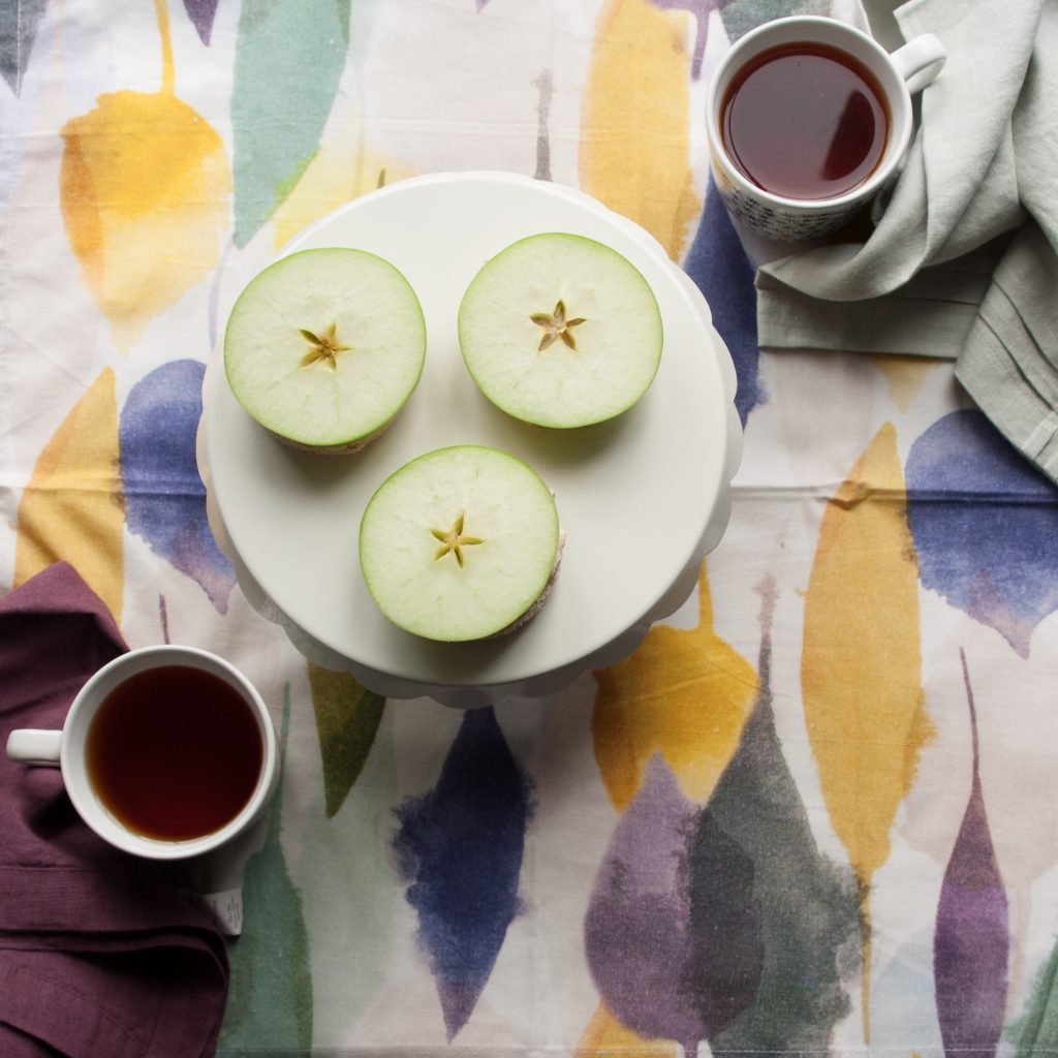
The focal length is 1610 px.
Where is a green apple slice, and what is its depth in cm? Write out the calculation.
Pixel: (325, 347)
Edges: (267, 428), (387, 262)
Size in pixels = sqrt((387 - 267)**2 + (428 - 262)**2) = 205 px
Physical size ~ 7.3 cm
Depth = focal length * physical size / size in pixels = 1610 * 7.3 / 205 = 57.3 cm
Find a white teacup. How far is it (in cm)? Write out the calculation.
Pixel: (892, 100)
Edges: (736, 217), (922, 35)
Size in pixels = sqrt((922 - 736)**2 + (217 - 35)**2) = 260 px
Physical size ~ 10.5 cm
Depth = focal length * physical size / size in pixels = 1610 * 10.5 / 260 = 65.0 cm
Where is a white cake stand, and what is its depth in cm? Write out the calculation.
Pixel: (591, 473)
Edges: (253, 600), (714, 329)
Size in pixels = sqrt((714 - 253)**2 + (600 - 329)**2) = 535 px
Physical size ~ 19.8 cm
Depth = focal length * physical size / size in pixels = 1610 * 19.8 / 535 = 59.6 cm
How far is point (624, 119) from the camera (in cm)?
71.2
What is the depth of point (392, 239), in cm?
60.5
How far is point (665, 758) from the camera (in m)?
0.696
